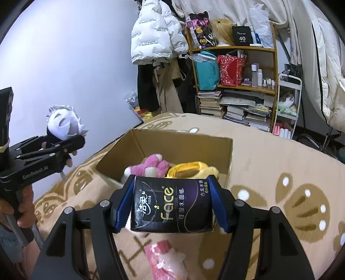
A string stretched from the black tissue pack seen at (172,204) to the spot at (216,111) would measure 1.122 meters.
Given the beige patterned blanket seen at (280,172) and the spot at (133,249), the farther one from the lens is the beige patterned blanket seen at (280,172).
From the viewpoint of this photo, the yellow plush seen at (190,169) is 0.233 meters away.
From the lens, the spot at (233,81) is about 0.871 meters away.
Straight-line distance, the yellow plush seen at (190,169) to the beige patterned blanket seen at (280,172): 0.247 meters.
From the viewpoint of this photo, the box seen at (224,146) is 0.237 meters away.
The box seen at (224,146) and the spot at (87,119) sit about 1.191 meters from each other.
